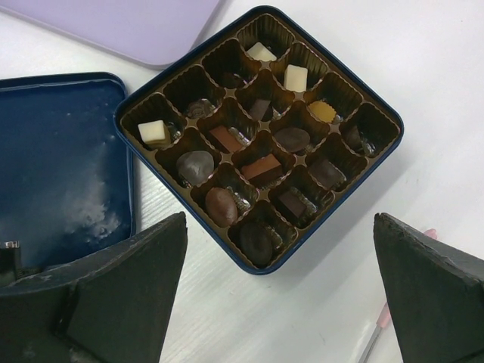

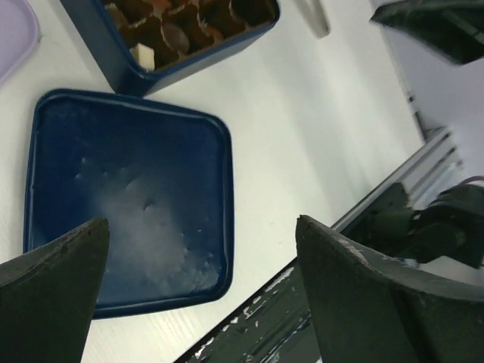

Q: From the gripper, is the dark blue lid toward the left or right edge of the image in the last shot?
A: Left.
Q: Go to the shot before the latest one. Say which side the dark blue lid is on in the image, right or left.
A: Left.
